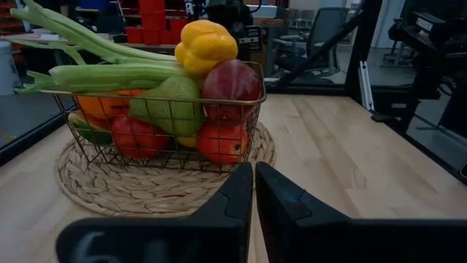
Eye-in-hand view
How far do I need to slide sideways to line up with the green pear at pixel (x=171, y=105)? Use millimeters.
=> Left 89 mm
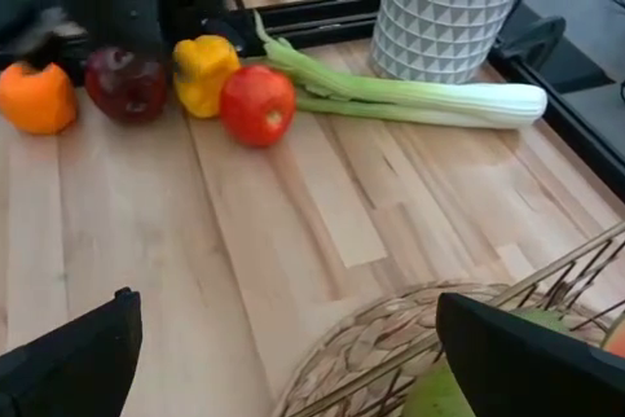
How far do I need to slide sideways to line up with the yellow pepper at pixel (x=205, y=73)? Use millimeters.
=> Left 63 mm
